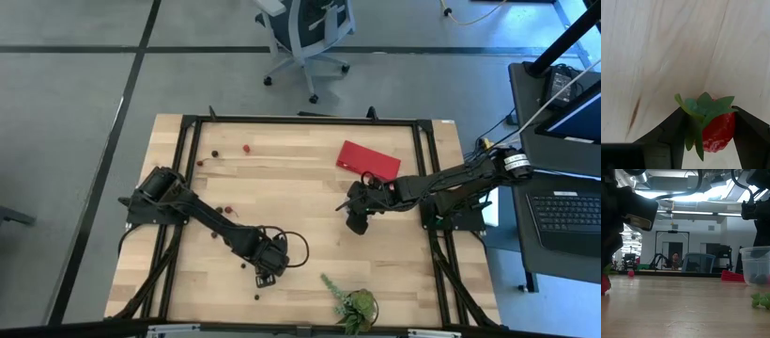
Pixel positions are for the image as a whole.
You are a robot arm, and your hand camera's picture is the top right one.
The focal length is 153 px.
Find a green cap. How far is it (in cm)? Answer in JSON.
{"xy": [691, 112], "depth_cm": 8.9}
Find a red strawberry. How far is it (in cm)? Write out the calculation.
Pixel: (719, 131)
Edge pixels: (718, 116), (718, 150)
Size in pixels = 150 - 116 = 34 px
Actual size ≈ 2.0 cm
Depth = focal length · actual size / size in pixels = 153 · 2.0 / 34 = 9.0 cm
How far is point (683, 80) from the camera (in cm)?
9.8
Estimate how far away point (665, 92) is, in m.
0.099
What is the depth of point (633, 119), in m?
0.102
